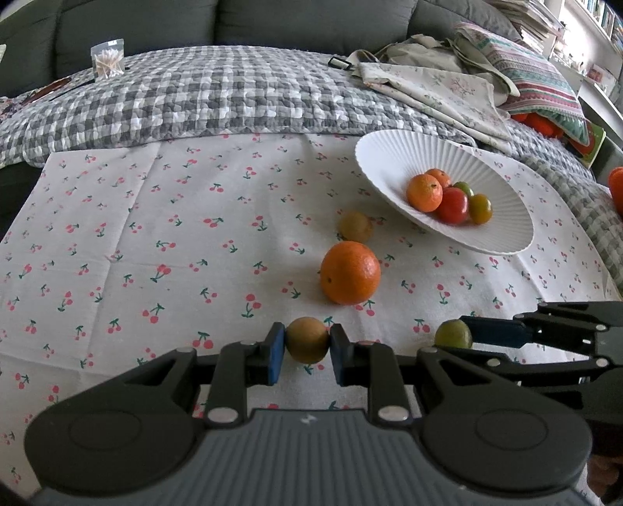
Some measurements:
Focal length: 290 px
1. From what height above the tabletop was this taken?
17.3 centimeters
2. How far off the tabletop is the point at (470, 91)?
7.9 centimeters
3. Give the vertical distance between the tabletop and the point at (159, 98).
5.1 centimeters
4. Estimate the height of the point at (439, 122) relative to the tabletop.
3.0 centimeters
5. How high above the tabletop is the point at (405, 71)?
6.7 centimeters
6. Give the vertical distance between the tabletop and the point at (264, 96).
4.4 centimeters
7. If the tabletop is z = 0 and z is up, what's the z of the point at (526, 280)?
0.0 centimeters
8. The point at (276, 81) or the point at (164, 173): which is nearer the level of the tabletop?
the point at (164, 173)
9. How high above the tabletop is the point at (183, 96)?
5.0 centimeters
